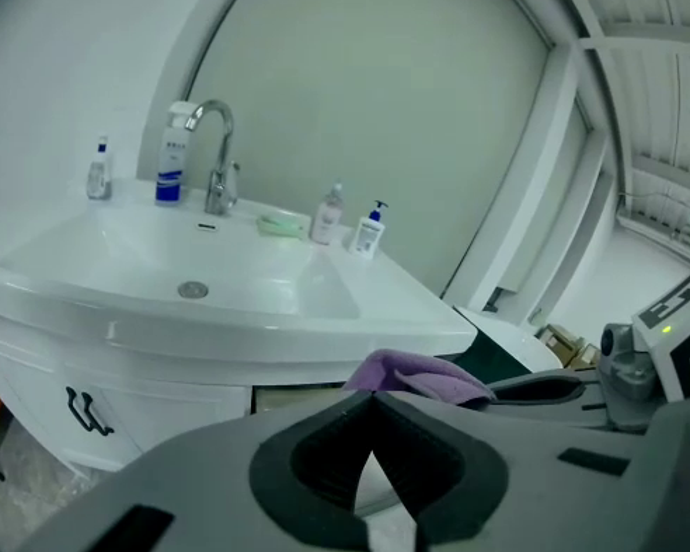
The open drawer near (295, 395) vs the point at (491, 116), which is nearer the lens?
The open drawer near (295, 395)
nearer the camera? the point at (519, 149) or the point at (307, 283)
The point at (307, 283)
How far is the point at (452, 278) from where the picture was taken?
Approx. 51.5in
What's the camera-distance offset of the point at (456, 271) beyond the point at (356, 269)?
Approx. 31.3in
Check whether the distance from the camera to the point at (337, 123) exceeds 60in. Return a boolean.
False
